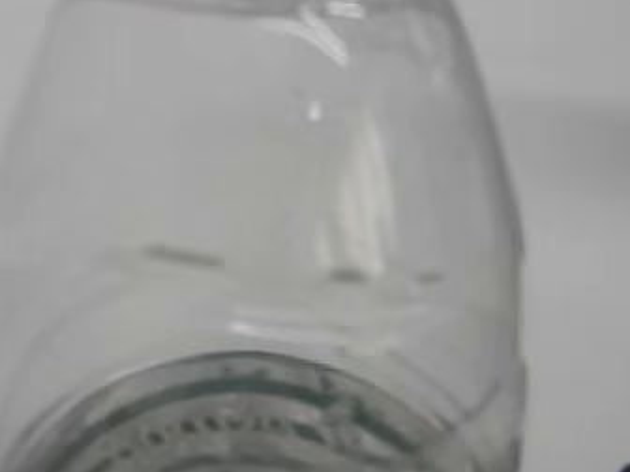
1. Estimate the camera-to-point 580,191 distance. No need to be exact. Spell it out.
three hundred sixty-one millimetres
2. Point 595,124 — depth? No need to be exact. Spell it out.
four hundred twenty millimetres
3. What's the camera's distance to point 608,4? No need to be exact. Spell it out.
five hundred eighty-seven millimetres
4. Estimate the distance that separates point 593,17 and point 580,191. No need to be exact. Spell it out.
two hundred thirty-four millimetres
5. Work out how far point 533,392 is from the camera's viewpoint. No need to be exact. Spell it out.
two hundred fifty-five millimetres
